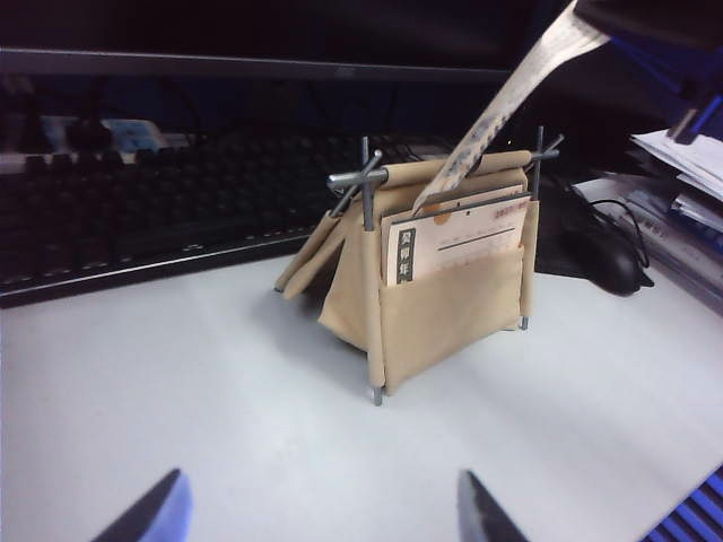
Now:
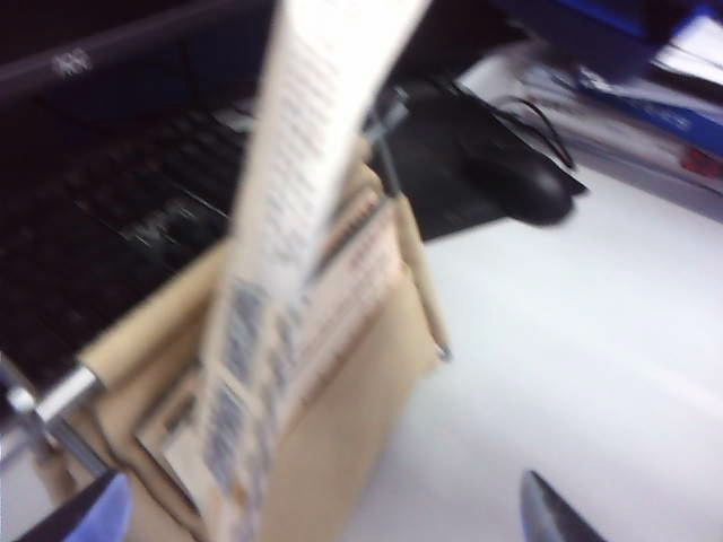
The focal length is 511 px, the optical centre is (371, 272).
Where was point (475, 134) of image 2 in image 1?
[576, 221]
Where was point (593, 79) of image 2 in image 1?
[683, 206]
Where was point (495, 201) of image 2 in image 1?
[578, 265]
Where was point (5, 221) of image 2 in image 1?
[263, 151]
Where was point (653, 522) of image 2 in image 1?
[634, 471]
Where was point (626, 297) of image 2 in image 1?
[660, 355]
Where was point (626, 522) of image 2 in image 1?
[614, 463]
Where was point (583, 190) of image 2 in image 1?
[651, 285]
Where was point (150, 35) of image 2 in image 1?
[391, 74]
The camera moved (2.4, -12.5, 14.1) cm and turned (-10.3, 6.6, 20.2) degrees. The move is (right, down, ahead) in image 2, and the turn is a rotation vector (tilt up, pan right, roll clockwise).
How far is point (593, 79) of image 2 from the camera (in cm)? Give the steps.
In image 1: (683, 206)
Lens distortion: small
Corrected for the turn = (683, 206) rotated by (10.3, -6.6, -20.2) degrees = (566, 22)
Disparity in y = 22 - 79 = -57 px
Pixels from centre = 22 - 272 = -250 px
Depth = (focal length * move down - pixels from centre * move ahead) / disparity = (511 * (-12.5) - (-250) * 14.1) / (-57) = (-6387.5 - (-3525)) / (-57) = -2862.5 / (-57) = 50.2 cm
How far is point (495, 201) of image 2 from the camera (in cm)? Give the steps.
In image 1: (578, 265)
Lens distortion: small
Corrected for the turn = (578, 265) rotated by (10.3, -6.6, -20.2) degrees = (488, 115)
Disparity in y = 115 - 201 = -86 px
Pixels from centre = 115 - 272 = -157 px
Depth = (focal length * move down - pixels from centre * move ahead) / disparity = (511 * (-12.5) - (-157) * 14.1) / (-86) = (-6387.5 - (-2213.7)) / (-86) = -4173.8 / (-86) = 48.5 cm
